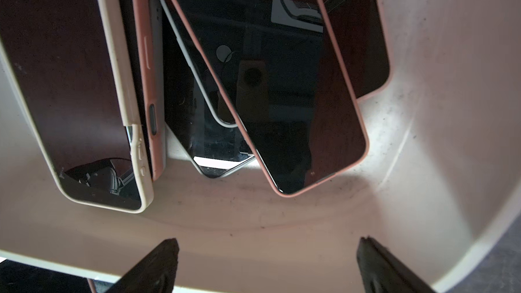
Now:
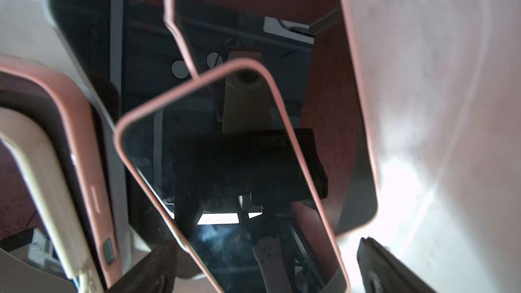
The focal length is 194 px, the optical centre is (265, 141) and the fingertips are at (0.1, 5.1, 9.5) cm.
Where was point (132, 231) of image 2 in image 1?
[167, 130]
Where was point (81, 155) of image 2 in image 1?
[138, 2]
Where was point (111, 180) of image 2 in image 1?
[154, 44]
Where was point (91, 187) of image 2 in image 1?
[144, 38]
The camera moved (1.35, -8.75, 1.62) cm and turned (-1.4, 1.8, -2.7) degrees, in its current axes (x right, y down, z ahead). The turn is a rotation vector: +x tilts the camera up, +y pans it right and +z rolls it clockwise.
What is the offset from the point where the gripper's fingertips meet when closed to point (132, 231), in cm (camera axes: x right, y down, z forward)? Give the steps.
In image 1: (167, 130)
Lens distortion: small
Corrected for the turn = (167, 130) rotated by (1.4, -1.8, 2.7) degrees = (160, 120)
Disparity in y = 120 - 231 = -111 px
Pixels from centre = 120 - 141 = -21 px
Depth = (focal length · move down - pixels from centre · move ahead) / disparity = (194 · (-8.75) - (-21) · 1.62) / (-111) = (-1697.5 - (-34.02)) / (-111) = -1663.48 / (-111) = 15.0 cm
Right of the camera ≈ -10.3 cm
Down from the camera ≈ 6.5 cm
From the fingertips = (right, down, depth) - fingertips = (-10.3, 6.5, 15.0) - (0.1, 5.1, 9.5) = (-10.4, 1.4, 5.5) cm
If I closed now, would that point be between the fingertips? no
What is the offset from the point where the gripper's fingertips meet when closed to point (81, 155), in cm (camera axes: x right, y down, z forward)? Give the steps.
In image 1: (138, 2)
Lens distortion: small
Corrected for the turn = (138, 2) rotated by (1.4, -1.8, 2.7) degrees = (134, -15)
Disparity in y = -15 - 155 = -170 px
Pixels from centre = -15 - 141 = -156 px
Depth = (focal length · move down - pixels from centre · move ahead) / disparity = (194 · (-8.75) - (-156) · 1.62) / (-170) = (-1697.5 - (-252.72)) / (-170) = -1444.78 / (-170) = 8.5 cm
Right of the camera = (x - centre x) · depth / focal length = (81 - 265) · 8.5 / 194 = -8.1 cm
Down from the camera = (y - centre y) · depth / focal length = (155 - 141) · 8.5 / 194 = 0.6 cm
From the fingertips = (right, down, depth) - fingertips = (-8.1, 0.6, 8.5) - (0.1, 5.1, 9.5) = (-8.2, -4.5, -1.0) cm
If I closed now, would that point be between the fingertips? no
